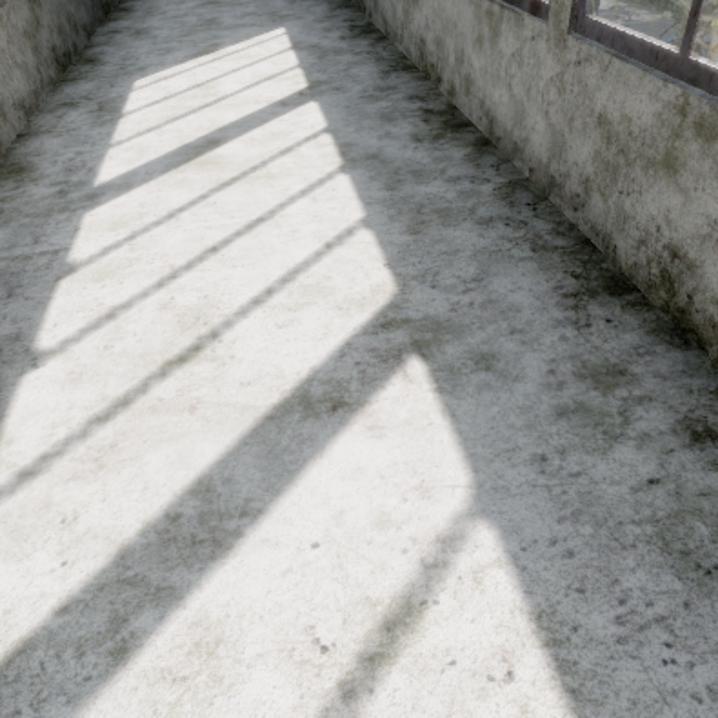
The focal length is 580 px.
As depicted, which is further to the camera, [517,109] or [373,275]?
[517,109]

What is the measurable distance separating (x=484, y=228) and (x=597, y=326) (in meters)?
0.87

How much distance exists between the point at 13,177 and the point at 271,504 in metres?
3.42

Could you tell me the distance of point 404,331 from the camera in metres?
2.39

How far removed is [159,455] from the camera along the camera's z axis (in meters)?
1.98

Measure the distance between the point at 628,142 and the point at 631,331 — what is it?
78 cm

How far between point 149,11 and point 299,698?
940cm

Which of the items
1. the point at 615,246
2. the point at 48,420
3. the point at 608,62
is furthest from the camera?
the point at 615,246

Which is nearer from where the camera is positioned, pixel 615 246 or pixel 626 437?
pixel 626 437

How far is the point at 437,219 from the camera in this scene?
3065 millimetres

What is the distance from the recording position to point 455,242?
2880mm

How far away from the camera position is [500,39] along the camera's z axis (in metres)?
3.35

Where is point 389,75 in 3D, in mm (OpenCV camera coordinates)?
(265, -2504, 4995)

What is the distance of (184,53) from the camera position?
6110 mm

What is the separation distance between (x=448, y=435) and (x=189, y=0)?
30.3 ft

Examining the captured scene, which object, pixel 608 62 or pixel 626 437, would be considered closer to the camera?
pixel 626 437

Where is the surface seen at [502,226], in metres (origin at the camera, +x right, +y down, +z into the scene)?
(0.73, -0.68, 2.97)

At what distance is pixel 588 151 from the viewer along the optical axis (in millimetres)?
2691

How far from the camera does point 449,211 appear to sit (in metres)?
3.11

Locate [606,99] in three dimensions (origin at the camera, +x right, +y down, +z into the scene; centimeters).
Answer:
(105, -111, 247)

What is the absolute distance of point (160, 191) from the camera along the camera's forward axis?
11.6 feet

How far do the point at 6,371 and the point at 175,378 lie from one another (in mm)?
744

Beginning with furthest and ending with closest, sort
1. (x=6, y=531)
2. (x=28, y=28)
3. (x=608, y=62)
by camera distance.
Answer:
(x=28, y=28) > (x=608, y=62) > (x=6, y=531)
